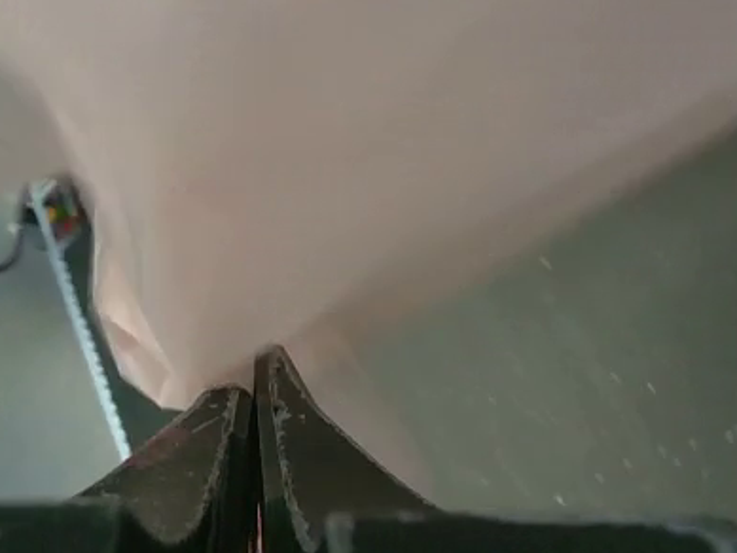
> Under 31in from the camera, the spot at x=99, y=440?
yep
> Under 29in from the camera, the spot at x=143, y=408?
yep
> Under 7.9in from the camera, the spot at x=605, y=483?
nope
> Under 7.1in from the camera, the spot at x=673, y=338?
nope
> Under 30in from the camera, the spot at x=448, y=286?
yep
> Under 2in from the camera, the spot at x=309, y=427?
nope
